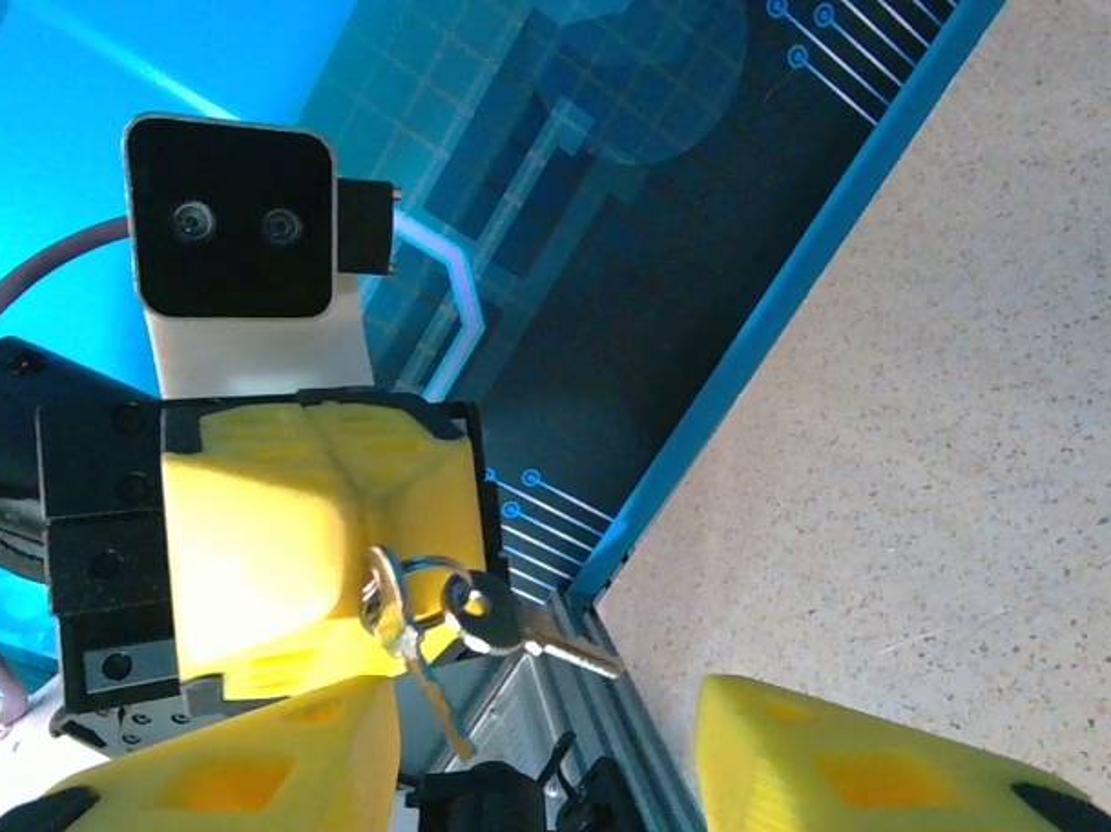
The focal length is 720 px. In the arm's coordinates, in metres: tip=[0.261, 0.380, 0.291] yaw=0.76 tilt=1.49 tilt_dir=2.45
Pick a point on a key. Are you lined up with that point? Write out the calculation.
Key: at (498, 624)
Where the gripper would land, going straight down: (546, 710)
Offset right in the image: about 0.000 m
Offset up in the image: about 0.011 m
Image right, in the arm's axes = (cos(yaw), sin(yaw)) = (cos(0.76), sin(0.76)) = (0.725, 0.689)
Image up, in the arm's axes = (-sin(yaw), cos(yaw)) = (-0.689, 0.725)
Move = offset right * image right + offset up * image up = 0.000 * (0.725, 0.689) + 0.011 * (-0.689, 0.725) = (-0.008, 0.008) m
Target = tip + move = (0.261, 0.380) + (-0.008, 0.008) = (0.253, 0.388) m
Length of the move = sqrt((-0.008)^2 + 0.008^2) = 0.011 m
Lined up (within 0.02 m)? 0.011 < 0.02, so yes
